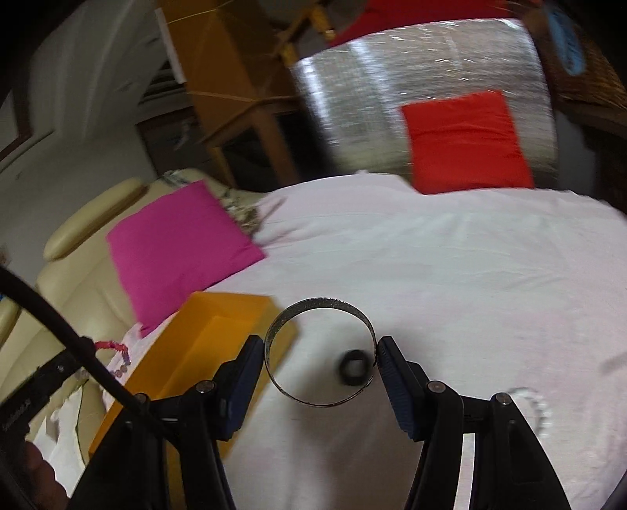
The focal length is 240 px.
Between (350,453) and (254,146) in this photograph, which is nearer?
(350,453)

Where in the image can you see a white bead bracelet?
(529, 400)

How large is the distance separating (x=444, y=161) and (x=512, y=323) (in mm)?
590

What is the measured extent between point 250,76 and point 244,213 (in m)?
0.624

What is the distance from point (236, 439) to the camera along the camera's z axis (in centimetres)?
20.2

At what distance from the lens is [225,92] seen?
2.430 ft

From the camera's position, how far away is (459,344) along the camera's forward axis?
203 mm

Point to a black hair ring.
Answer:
(354, 367)

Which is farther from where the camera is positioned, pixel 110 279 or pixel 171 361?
pixel 110 279

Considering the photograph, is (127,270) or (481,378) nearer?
(481,378)

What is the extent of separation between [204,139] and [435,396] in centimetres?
126.0

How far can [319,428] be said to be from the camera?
0.192 metres

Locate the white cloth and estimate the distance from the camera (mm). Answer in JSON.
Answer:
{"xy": [431, 255], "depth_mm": 336}

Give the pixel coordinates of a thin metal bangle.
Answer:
(317, 304)

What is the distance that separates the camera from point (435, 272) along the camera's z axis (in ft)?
0.993

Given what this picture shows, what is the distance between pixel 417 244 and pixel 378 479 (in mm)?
342

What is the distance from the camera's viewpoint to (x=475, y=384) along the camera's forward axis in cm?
16.3

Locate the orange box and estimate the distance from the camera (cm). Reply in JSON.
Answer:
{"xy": [211, 353], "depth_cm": 32.4}

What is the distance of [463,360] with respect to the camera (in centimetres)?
18.7

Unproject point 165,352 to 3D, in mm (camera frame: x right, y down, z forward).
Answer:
(-243, 121, 317)

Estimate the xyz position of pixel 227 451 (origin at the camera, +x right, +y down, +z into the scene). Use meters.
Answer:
(-0.092, 0.181, 0.189)

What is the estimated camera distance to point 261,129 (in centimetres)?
80.2
